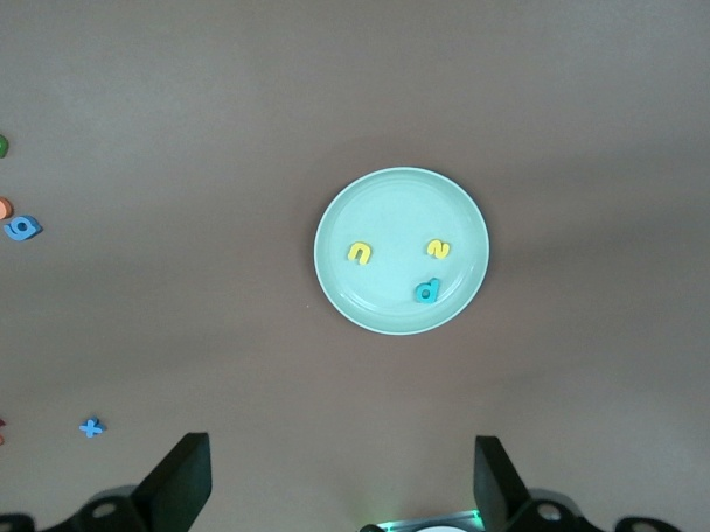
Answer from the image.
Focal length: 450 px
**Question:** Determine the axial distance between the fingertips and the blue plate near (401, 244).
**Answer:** 14.8 inches

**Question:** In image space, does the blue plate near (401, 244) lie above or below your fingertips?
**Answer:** Above

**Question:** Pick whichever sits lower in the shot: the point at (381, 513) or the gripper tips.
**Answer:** The point at (381, 513)

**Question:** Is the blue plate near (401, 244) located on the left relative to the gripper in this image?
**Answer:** No

